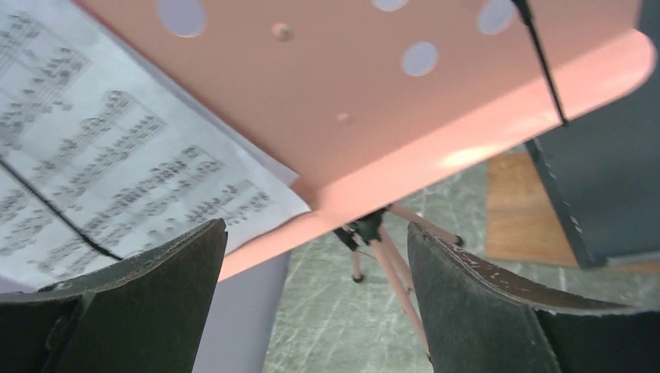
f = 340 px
(1) State whether the white page @ <143, 172> lies to the right or left of the salmon-pink music stand @ <289, 62> as seen in the image.
Solution: left
(2) Which is it in the photo: is the salmon-pink music stand @ <289, 62> up or down from the white page @ <143, 172>?
Solution: up
